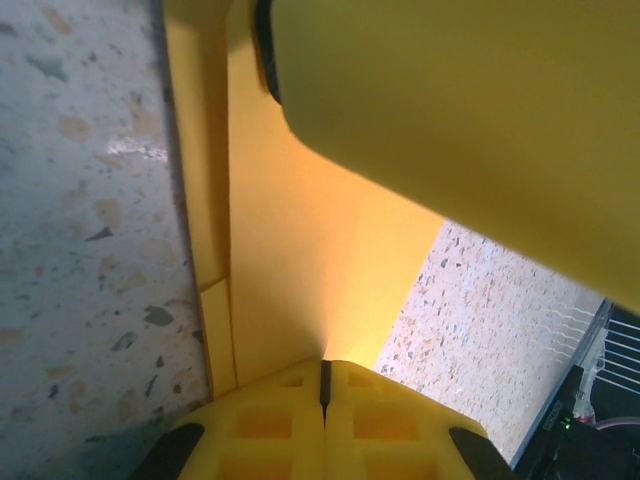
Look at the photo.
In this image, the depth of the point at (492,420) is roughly 23.4 centimetres.
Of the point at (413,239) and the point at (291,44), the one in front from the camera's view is the point at (291,44).
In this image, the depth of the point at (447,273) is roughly 13.6 centimetres.
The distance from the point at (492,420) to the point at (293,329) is 20.8 centimetres.
